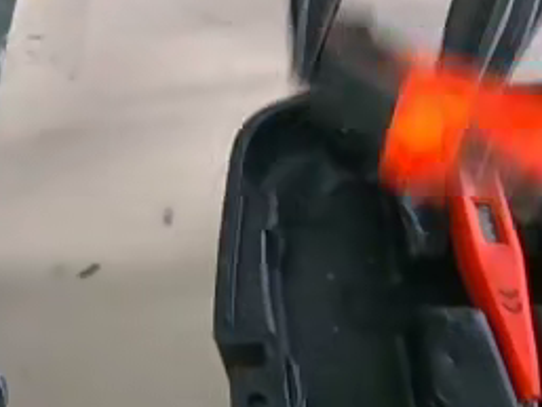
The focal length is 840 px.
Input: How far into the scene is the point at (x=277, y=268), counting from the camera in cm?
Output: Roughly 23.9cm
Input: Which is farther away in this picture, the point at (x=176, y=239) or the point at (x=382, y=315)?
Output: The point at (x=176, y=239)
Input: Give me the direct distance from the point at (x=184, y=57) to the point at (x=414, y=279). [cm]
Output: Roughly 15.2cm
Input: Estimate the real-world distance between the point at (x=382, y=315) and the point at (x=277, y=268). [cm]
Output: Roughly 3.3cm
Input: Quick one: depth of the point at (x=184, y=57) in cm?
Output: Roughly 34.2cm
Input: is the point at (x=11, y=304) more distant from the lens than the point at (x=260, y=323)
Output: Yep
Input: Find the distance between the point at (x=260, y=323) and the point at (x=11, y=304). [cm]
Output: Roughly 8.8cm
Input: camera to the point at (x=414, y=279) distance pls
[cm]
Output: Roughly 23.7cm
